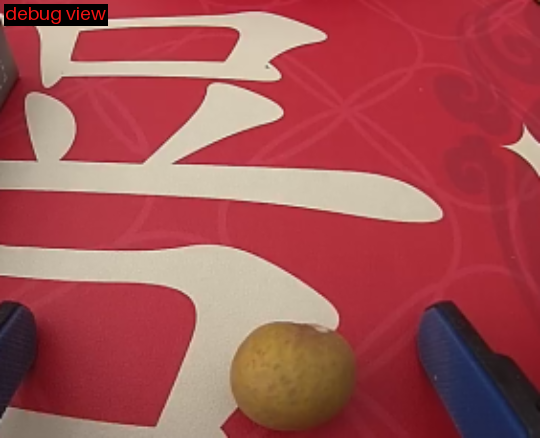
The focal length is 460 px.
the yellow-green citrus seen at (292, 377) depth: 3.4 inches
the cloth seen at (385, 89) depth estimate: 6.4 inches
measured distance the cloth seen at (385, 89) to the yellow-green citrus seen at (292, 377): 4.6 inches
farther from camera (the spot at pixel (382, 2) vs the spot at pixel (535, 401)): the spot at pixel (382, 2)
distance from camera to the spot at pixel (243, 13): 7.2 inches
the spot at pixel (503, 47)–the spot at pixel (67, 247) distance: 8.1 inches
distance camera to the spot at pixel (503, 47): 7.4 inches
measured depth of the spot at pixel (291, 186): 5.4 inches
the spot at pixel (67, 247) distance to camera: 4.7 inches
